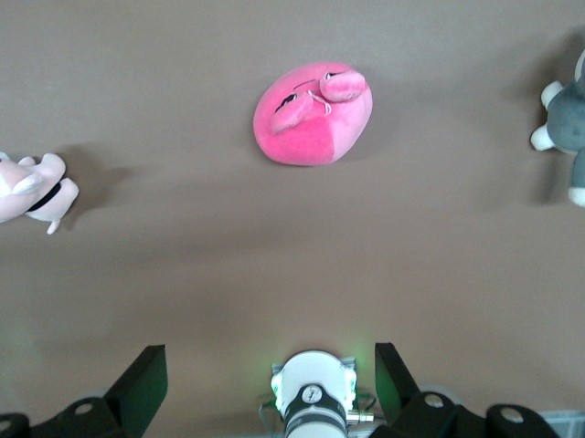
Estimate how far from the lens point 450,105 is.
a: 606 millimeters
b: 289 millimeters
a
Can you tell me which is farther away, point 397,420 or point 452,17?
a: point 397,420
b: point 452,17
b
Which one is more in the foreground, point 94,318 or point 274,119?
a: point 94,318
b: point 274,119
b
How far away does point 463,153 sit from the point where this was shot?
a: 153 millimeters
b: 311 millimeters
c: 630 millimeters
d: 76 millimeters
c
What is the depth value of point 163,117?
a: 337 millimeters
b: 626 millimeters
b
